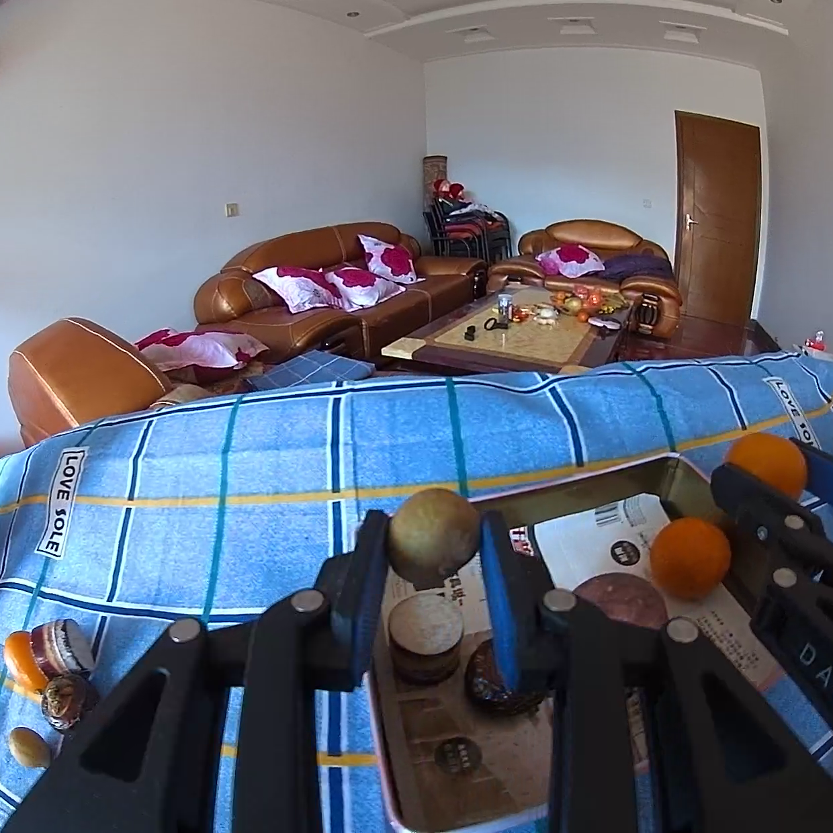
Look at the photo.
In reality, the round brownish fruit is 1 in wide.
